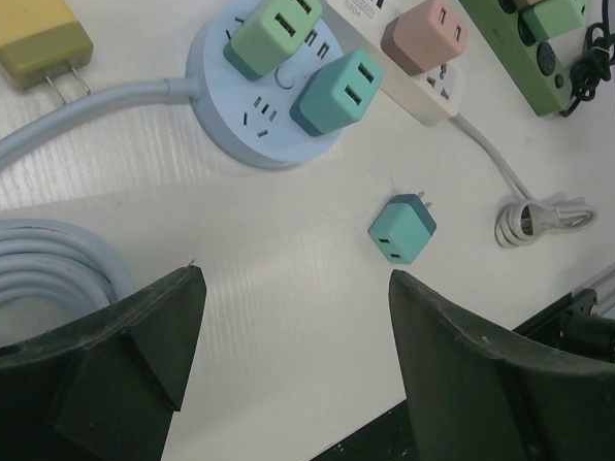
Input: Which is the more faraway one, point (x=224, y=19) or point (x=360, y=299)?
Output: point (x=360, y=299)
Input: Compared with point (x=194, y=84), is point (x=266, y=209) closer to the camera? Reply YES or NO.
Output: NO
Input: I'd like to know the distance between point (x=84, y=412) and point (x=266, y=209). Use inches.
Output: approx. 8.4 inches
Input: Please tell me the depth of point (x=195, y=161) as seen from the camera. Use inches.
Output: approx. 9.9 inches
